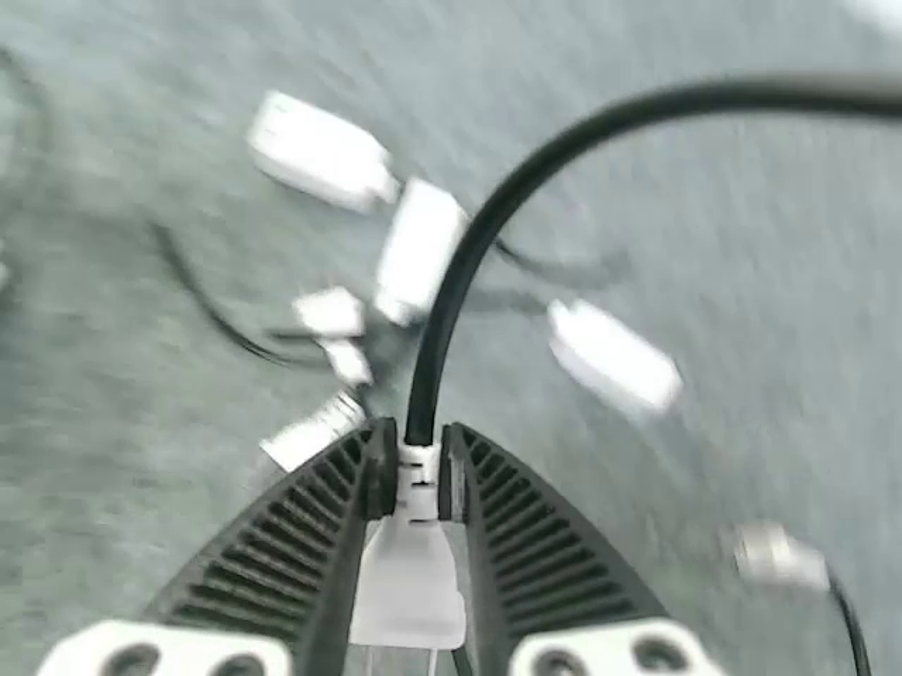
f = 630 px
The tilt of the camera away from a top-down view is 20 deg.
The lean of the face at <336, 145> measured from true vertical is 88 deg.
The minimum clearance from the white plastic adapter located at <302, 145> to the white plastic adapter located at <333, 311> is 1.4 inches.
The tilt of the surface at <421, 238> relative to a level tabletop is 5 deg.
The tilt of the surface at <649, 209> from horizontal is 0 deg.
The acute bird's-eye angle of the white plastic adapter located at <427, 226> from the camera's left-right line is 73 deg.
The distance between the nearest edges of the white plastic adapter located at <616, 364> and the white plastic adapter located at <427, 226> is 2.0 inches.
